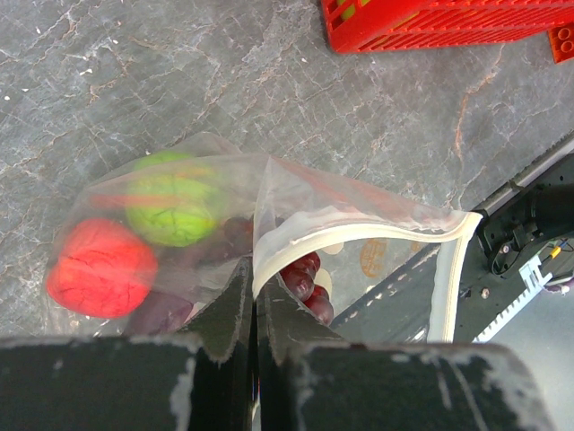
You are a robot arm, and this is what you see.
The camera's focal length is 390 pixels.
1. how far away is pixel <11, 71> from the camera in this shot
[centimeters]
26.3 cm
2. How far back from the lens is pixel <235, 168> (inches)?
12.3 in
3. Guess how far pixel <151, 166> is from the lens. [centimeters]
29.2 cm
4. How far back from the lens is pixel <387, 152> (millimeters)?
399 mm
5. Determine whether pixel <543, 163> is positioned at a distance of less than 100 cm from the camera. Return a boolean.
true
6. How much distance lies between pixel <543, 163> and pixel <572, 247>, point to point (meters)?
0.119 m
